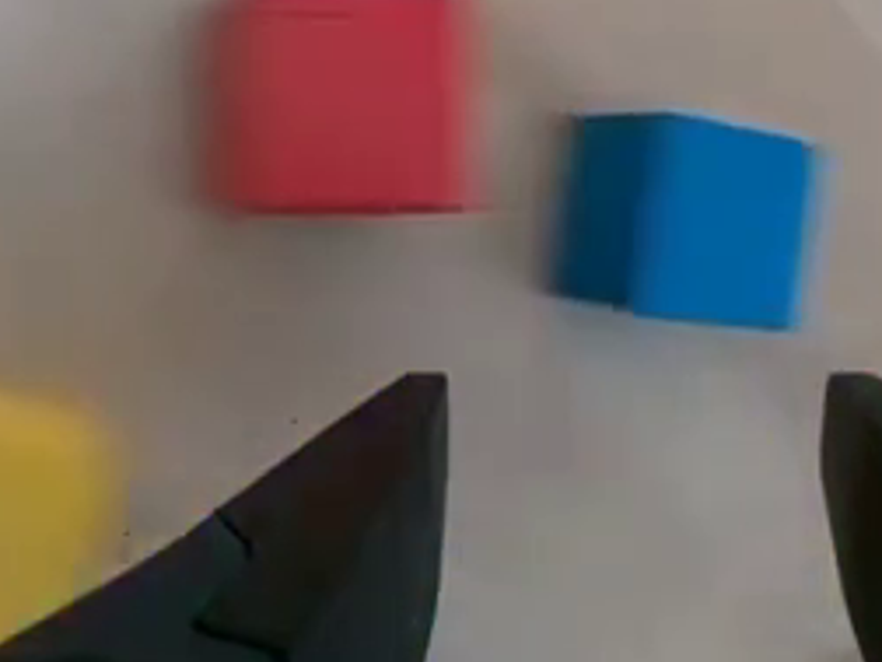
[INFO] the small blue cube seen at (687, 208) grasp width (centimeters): 4.0
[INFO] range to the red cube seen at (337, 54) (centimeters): 14.6
